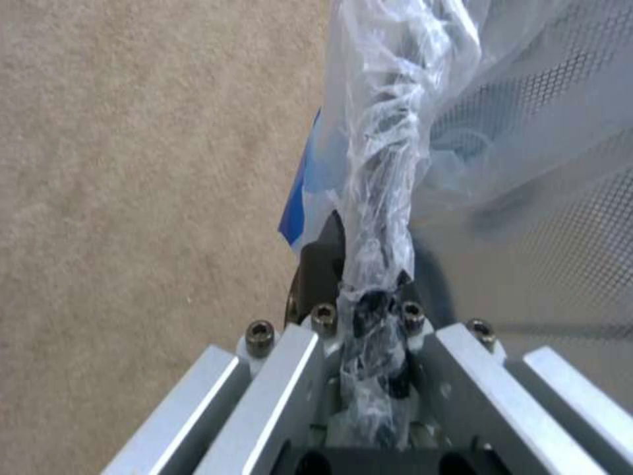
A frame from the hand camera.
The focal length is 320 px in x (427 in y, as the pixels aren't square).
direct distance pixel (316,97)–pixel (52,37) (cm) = 41
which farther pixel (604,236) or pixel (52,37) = pixel (52,37)
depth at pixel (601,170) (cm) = 18
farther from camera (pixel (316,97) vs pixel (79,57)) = pixel (316,97)
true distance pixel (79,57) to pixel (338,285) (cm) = 53
